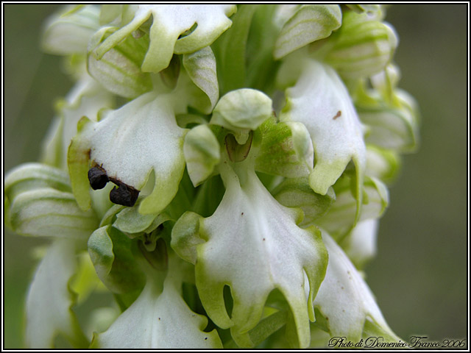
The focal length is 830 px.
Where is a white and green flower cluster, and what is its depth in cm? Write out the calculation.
Location: (214, 175)
Edge pixels: (29, 293), (394, 66)
Size in the image = sqrt((394 - 29)**2 + (293 - 66)**2) = 430 px
Physical size ~ 4.8 cm
Distance from the camera = focal length * physical size / size in the image = 830 * 4.8 / 430 = 9.3 cm
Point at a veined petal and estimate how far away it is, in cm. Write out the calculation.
Location: (253, 257)
Edge pixels: (222, 170), (302, 346)
Size in the image = sqrt((302 - 222)**2 + (346 - 170)**2) = 193 px
Physical size ~ 1.9 cm
Distance from the camera = focal length * physical size / size in the image = 830 * 1.9 / 193 = 8.2 cm
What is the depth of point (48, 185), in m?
0.10
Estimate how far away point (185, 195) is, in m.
0.09
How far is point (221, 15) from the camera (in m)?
0.09
